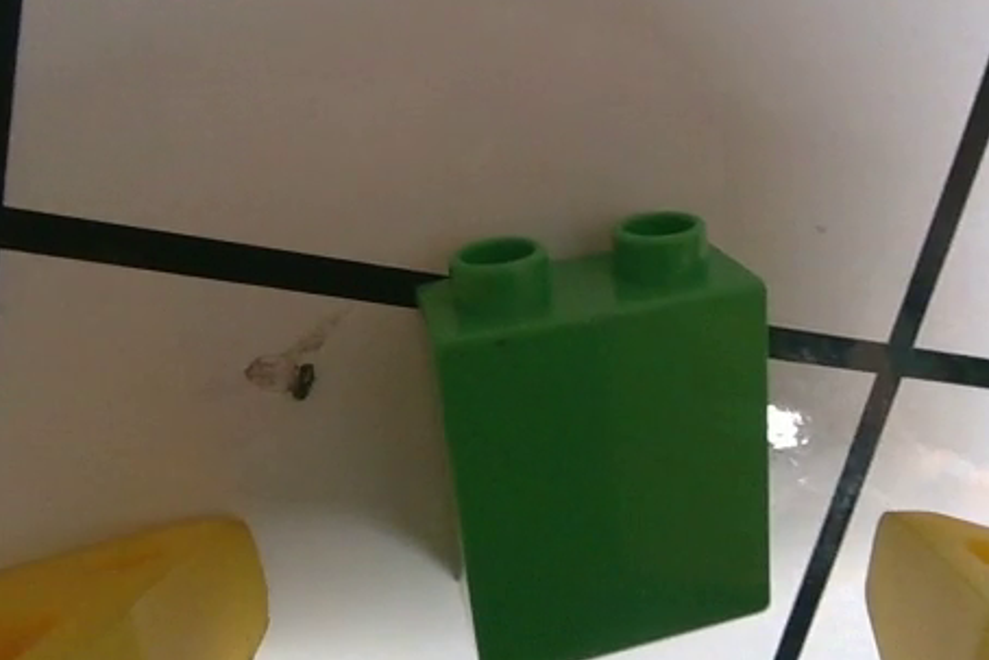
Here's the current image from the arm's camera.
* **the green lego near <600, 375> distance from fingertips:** 2.6 centimetres
